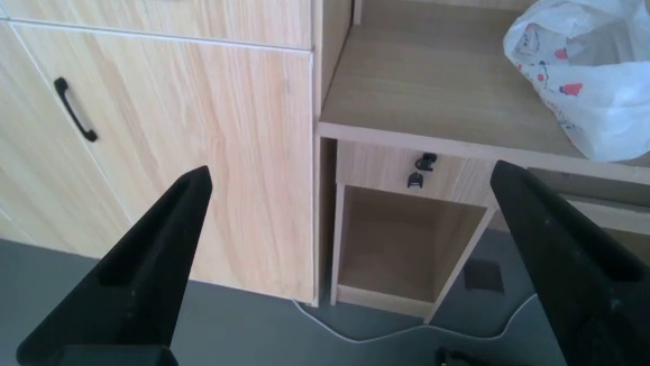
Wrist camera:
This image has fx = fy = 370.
Give me the depth of pixel (x=148, y=170). (in centimetres)

67.1 cm

Depth reading at pixel (x=381, y=360) in centimetres?

94.1 cm

how much behind pixel (x=550, y=257) is pixel (x=457, y=88)
(in centimetres)

50.1 cm

Where along the depth axis is pixel (x=621, y=225), counting from the camera in centimetres?

58.8 cm

what depth is pixel (x=95, y=165) at
(in centimetres)

69.3 cm

Where along the depth axis is pixel (x=411, y=249), counting from the camera in centimetres?

102.0 cm

Pixel (x=148, y=170) from pixel (x=550, y=257), distance in centimetres?

69.0 cm

Determine the distance from pixel (x=95, y=165) to pixel (x=411, y=249). (in centimetres)

78.1 cm

